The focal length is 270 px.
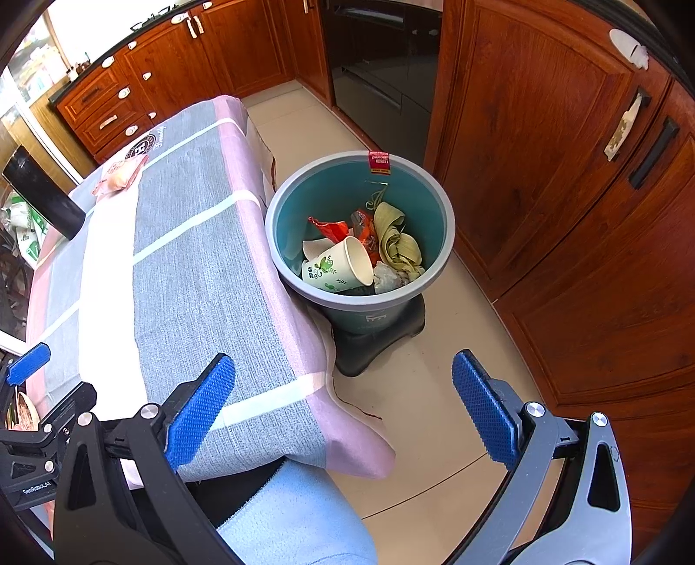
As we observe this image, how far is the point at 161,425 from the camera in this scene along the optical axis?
5.8cm

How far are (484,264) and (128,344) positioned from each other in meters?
0.687

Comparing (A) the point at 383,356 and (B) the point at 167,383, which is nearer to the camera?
(B) the point at 167,383

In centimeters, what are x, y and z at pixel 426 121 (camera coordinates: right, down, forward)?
(18.7, -36.1, 51.1)

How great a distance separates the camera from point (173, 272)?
24.2 cm

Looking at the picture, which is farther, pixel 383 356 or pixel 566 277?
pixel 383 356

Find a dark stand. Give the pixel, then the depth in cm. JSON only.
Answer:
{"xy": [378, 343], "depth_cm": 56.2}

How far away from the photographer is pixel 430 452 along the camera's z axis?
548 millimetres

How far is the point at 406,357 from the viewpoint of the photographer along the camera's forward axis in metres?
0.655

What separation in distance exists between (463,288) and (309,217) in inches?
19.99

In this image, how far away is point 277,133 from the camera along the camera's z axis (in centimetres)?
107.1

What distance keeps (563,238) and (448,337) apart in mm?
414

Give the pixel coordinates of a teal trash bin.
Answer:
[441,234]

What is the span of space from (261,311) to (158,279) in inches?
5.42

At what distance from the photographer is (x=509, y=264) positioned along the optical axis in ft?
1.592

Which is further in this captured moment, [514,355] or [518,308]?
[514,355]

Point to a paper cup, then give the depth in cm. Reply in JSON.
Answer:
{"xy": [339, 267], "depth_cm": 33.5}

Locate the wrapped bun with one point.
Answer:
(120,172)

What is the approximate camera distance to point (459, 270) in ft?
2.404

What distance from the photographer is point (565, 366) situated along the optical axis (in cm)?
39.4

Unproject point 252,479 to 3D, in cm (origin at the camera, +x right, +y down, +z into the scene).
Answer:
(-8.6, 18.6, 18.9)
